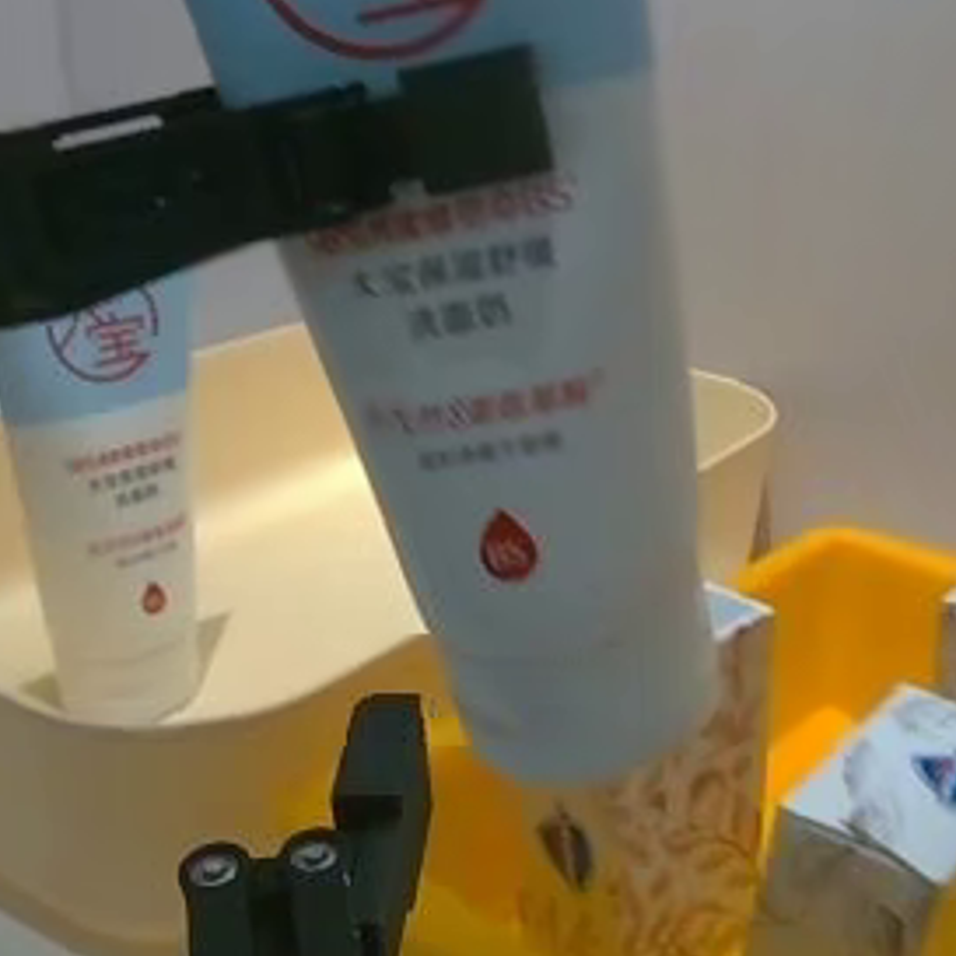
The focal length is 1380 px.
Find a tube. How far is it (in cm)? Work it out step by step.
Position in the image: (92, 386)
Opposite edges: (24, 504), (192, 499)
Span in the image = sqrt((192 - 24)^2 + (504 - 499)^2) = 168 px
Physical span ≈ 5.3 cm
Distance = focal length * physical span / span in the image = 1380 * 5.3 / 168 = 43.5 cm
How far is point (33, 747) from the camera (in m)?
0.342
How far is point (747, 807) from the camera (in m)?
0.364
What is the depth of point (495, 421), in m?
0.215
